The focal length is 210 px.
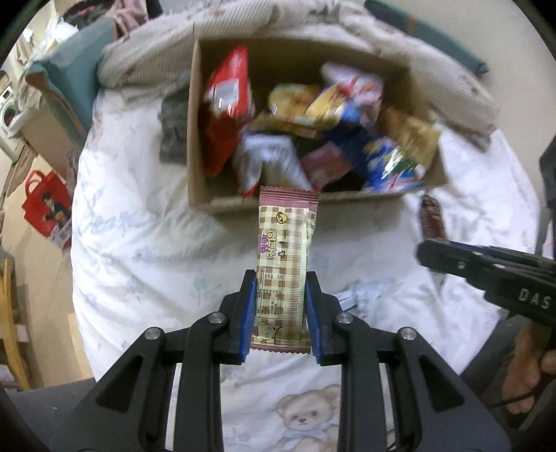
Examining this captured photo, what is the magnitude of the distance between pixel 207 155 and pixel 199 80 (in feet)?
0.292

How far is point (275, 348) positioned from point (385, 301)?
0.190 meters

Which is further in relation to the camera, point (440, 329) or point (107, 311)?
point (440, 329)

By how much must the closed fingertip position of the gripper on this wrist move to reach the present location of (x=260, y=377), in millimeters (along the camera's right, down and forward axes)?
(-19, 126, 50)

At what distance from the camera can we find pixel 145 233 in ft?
0.761

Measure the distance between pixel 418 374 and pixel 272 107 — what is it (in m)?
0.268

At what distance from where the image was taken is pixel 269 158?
8.73 inches

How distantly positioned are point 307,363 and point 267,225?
168mm

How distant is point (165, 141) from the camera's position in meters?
0.287

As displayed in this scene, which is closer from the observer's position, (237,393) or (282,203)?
(282,203)

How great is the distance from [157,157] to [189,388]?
332 millimetres

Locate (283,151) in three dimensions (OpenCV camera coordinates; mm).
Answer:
(4, -79, 227)

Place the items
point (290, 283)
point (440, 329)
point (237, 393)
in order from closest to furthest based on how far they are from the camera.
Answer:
point (290, 283)
point (237, 393)
point (440, 329)

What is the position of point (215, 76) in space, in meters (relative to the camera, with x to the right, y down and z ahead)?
(-0.069, -0.158, 0.183)

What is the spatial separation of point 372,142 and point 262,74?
17.6cm

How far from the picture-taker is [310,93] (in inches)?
9.71

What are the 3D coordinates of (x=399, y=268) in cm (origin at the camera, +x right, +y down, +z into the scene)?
(16.1, 6.0, 25.0)

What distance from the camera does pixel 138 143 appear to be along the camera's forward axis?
0.973ft

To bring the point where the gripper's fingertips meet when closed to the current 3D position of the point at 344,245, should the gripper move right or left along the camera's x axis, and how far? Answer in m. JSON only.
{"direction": "right", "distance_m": 0.081}

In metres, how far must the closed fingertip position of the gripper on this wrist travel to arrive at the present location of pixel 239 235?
0.127

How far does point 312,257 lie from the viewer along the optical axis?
24.9 cm

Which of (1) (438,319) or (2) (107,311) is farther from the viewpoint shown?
(1) (438,319)

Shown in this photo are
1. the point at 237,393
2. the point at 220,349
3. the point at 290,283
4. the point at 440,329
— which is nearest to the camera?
the point at 220,349

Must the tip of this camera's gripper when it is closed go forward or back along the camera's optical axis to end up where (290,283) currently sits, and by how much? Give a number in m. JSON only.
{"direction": "back", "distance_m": 0.021}

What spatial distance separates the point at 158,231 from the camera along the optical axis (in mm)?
235

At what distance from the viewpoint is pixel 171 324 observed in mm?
196

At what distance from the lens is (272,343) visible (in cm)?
9.9
